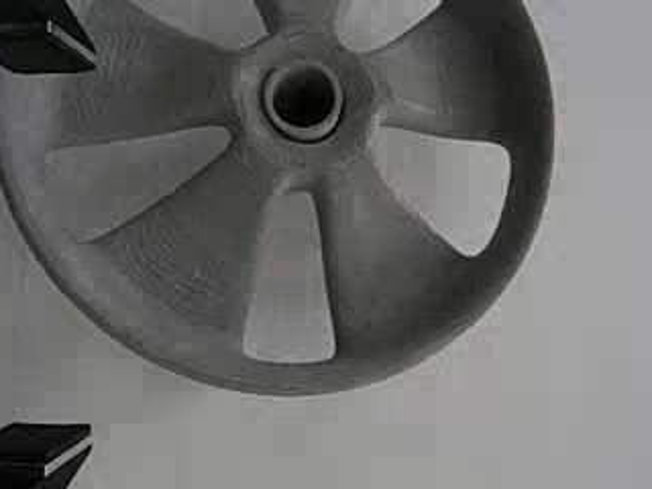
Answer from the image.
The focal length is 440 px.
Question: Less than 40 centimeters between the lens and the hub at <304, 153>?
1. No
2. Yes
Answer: 2. Yes

